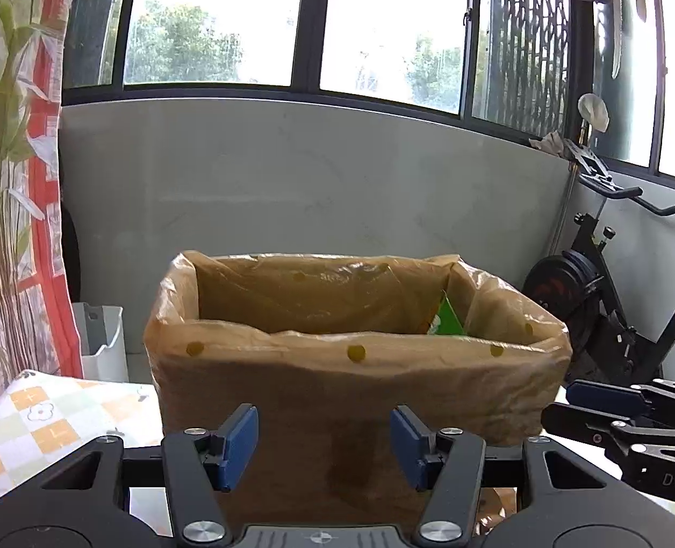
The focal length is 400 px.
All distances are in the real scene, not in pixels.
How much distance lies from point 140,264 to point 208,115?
597 mm

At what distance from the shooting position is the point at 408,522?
0.278 metres

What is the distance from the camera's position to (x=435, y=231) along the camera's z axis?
66.46 inches

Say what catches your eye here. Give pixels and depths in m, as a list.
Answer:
- green snack packet [449, 321]: 0.354 m
- translucent amber plastic bag [358, 352]: 0.214 m
- checked orange-and-white floral cloth [23, 421]: 0.374 m

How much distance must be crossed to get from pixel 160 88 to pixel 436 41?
118.0 cm

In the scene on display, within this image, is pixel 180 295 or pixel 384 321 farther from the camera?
pixel 384 321

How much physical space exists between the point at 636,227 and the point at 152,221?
1.997 meters

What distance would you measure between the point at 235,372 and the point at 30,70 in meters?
0.652

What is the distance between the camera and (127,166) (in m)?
1.249

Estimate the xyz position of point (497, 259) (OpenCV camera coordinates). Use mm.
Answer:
(766, -81, 1826)

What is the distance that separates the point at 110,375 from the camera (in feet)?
2.920

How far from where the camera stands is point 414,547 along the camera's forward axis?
54 mm

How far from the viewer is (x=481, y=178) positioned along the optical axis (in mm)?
1671

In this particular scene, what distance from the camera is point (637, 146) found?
151.1 centimetres

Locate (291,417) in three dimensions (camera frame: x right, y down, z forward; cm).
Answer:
(-2.6, 8.2, 22.0)

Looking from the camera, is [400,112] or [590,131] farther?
[590,131]

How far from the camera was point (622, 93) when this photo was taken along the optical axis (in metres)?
1.546

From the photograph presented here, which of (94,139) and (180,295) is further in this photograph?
(94,139)
